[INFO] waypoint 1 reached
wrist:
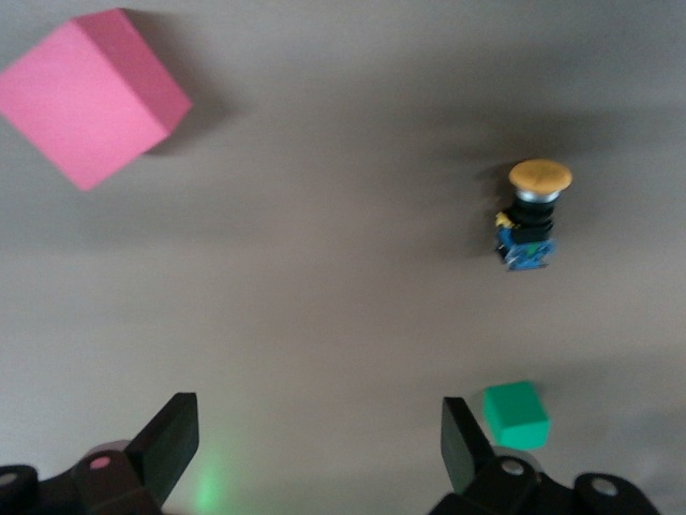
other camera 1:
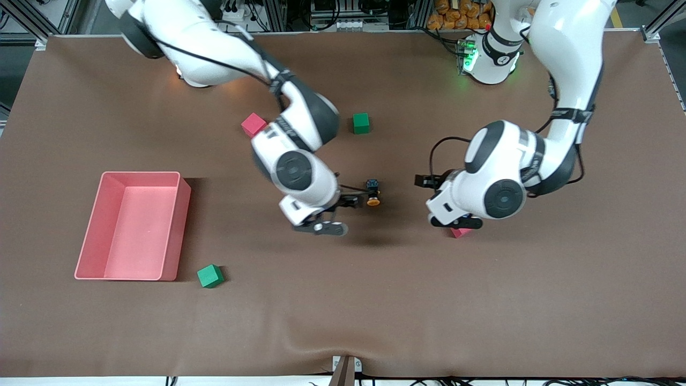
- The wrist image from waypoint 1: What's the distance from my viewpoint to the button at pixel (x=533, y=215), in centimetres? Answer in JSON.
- {"value_cm": 29.4}
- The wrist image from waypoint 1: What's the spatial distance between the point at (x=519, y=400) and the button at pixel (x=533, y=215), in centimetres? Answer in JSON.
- {"value_cm": 23.4}
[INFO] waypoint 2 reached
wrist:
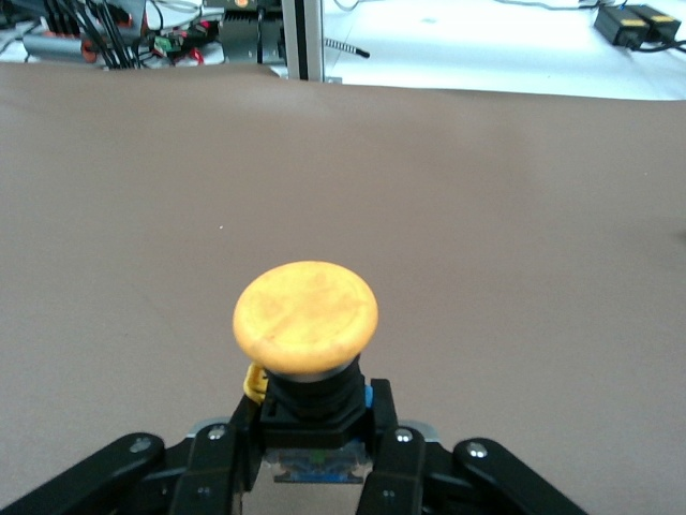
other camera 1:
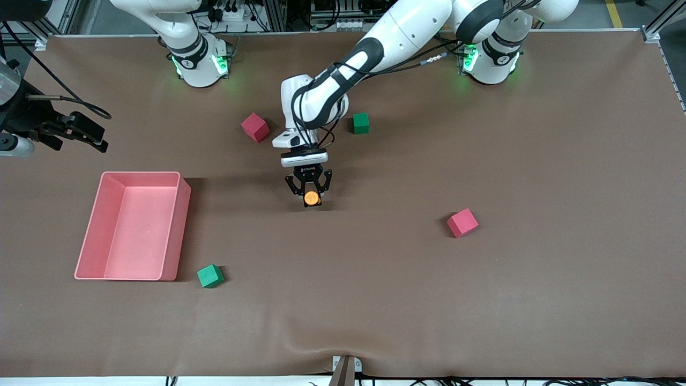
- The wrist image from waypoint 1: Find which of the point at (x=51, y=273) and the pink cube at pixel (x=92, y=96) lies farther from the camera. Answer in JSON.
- {"value": "point at (x=51, y=273)"}
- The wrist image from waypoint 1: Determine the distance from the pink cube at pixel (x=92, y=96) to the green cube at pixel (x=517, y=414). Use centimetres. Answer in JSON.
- {"value_cm": 44.0}
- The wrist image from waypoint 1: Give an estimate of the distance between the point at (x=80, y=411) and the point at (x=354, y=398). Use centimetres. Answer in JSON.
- {"value_cm": 27.7}
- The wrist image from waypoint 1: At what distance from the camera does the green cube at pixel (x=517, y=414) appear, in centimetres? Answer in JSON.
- {"value_cm": 42.3}
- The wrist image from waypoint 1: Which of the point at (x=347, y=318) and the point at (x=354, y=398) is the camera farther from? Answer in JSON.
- {"value": "point at (x=354, y=398)"}
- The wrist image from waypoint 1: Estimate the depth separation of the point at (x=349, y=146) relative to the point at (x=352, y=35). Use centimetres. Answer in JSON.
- {"value_cm": 3.9}
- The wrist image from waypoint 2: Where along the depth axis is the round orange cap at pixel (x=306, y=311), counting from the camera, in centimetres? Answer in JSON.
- {"value_cm": 10.6}
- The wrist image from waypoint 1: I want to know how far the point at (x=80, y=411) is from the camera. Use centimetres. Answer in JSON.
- {"value_cm": 41.4}
